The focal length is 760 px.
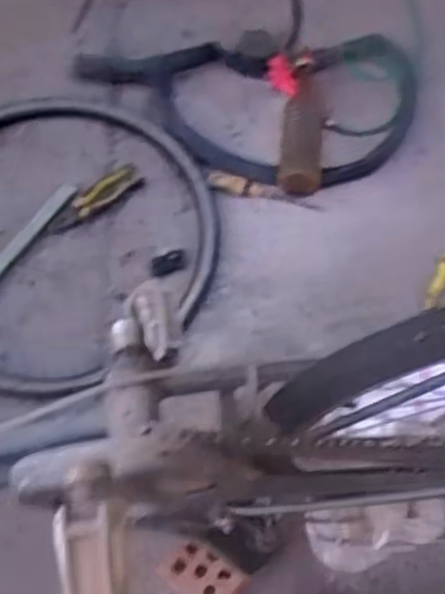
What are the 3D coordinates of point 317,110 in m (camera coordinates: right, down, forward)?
(0.184, -0.355, 1.514)

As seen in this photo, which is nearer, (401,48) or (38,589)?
(38,589)

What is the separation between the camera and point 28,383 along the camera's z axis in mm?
1292

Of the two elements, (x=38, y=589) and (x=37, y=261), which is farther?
(x=37, y=261)

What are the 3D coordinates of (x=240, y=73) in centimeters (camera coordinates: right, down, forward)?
(3.7, -43.8, 156.8)

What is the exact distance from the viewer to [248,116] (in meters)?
1.556

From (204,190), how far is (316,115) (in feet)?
0.870

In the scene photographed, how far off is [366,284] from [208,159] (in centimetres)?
40.5

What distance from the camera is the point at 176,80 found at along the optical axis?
1546mm

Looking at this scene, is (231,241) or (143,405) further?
(231,241)

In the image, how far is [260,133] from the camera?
1.557 metres

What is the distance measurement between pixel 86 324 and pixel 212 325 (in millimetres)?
239

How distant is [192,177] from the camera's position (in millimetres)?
1471

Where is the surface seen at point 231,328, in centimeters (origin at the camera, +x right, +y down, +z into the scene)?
(1.5, 5.7, 134.5)

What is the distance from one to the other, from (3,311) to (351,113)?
75.8 cm

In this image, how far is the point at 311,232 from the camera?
1417mm

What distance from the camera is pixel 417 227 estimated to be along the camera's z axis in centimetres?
143.7

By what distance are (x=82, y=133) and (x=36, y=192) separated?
14.6 cm

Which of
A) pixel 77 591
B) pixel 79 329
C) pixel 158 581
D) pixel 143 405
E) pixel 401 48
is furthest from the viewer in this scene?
pixel 401 48

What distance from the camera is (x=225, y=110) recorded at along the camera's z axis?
5.102 ft

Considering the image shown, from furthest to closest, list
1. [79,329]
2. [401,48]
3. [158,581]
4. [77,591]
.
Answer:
[401,48] > [79,329] > [158,581] > [77,591]

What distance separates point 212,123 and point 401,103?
37.0 centimetres

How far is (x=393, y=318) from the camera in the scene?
1356mm
